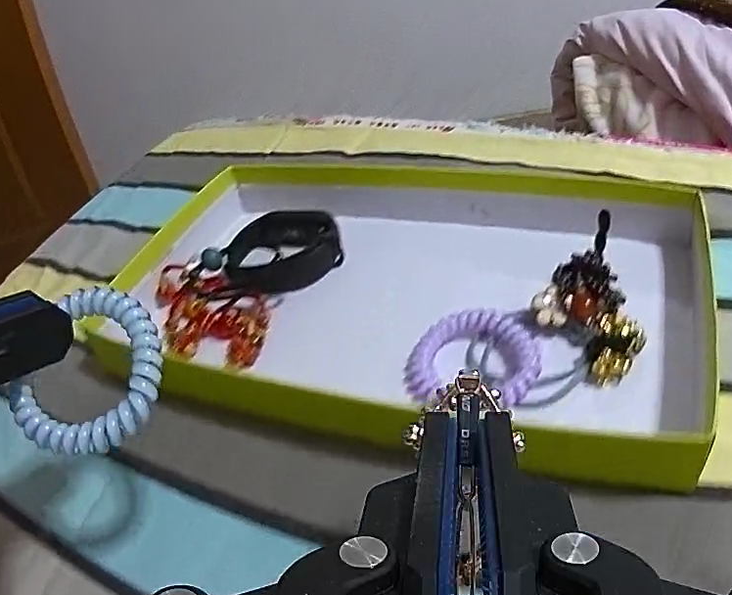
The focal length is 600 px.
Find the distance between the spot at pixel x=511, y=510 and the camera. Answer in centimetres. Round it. Depth: 9 cm.
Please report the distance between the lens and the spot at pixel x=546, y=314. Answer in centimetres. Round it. Roughly 25 cm.
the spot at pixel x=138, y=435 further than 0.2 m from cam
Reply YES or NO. YES
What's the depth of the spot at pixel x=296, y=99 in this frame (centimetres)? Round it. Around 130 cm.
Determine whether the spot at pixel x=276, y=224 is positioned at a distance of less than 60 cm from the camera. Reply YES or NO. YES
